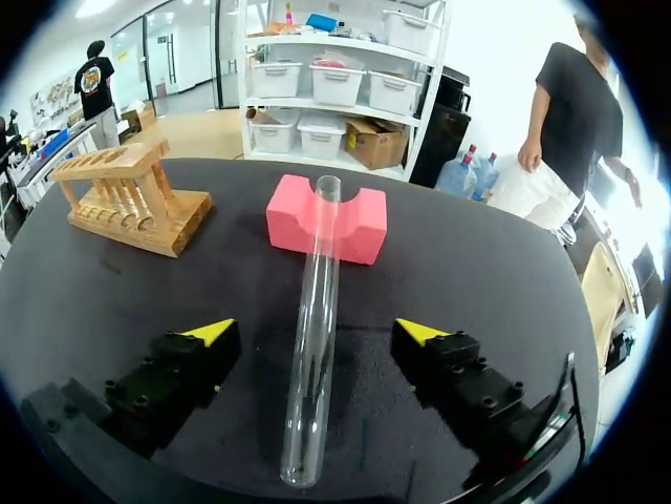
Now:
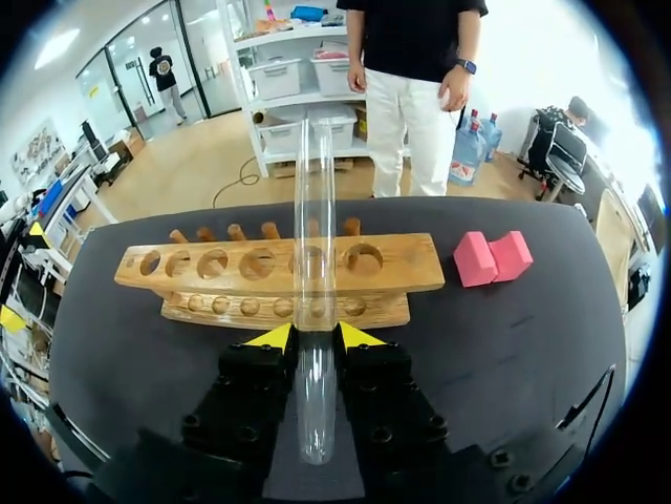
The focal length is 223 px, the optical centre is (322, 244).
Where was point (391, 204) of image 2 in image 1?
[251, 163]
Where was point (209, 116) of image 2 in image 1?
[220, 106]
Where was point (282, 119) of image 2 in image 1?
[276, 120]
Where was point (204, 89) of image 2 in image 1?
[223, 80]
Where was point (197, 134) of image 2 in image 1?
[206, 122]
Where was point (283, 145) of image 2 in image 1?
[270, 145]
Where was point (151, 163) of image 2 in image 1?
[156, 138]
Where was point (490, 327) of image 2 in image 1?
[278, 305]
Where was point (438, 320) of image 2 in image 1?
[209, 266]
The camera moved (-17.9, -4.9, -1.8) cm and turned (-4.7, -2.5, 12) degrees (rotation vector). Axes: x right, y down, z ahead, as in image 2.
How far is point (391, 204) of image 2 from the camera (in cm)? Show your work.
In image 1: (251, 163)
Lens distortion: too large to triangulate
Depth by eye ≈ 25.8 cm
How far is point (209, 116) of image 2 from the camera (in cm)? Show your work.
In image 1: (220, 106)
Lens distortion: too large to triangulate
Depth by eye ≈ 260.5 cm
